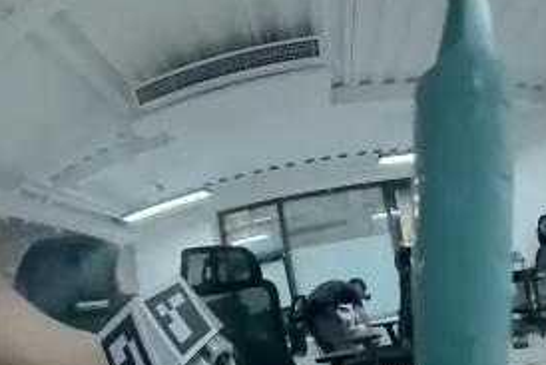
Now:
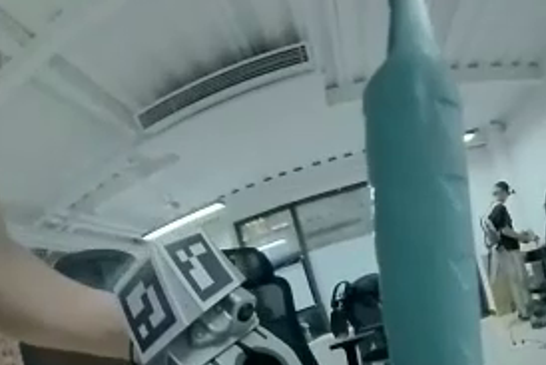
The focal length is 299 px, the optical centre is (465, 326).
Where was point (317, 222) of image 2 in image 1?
[302, 220]
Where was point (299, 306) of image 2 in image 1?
[283, 303]
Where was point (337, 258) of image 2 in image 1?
[318, 260]
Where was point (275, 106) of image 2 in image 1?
[278, 98]
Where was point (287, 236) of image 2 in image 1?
[271, 231]
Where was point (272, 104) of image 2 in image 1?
[274, 95]
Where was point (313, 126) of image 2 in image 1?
[312, 123]
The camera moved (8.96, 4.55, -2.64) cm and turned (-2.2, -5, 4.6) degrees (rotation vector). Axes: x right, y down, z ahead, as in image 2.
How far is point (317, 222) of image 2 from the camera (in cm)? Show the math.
Same point in image 1: (302, 220)
Lens distortion: too large to triangulate
Depth by eye ≈ 409.3 cm
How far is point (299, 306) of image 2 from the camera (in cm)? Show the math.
Same point in image 1: (283, 303)
Lens distortion: too large to triangulate
Depth by eye ≈ 415.1 cm
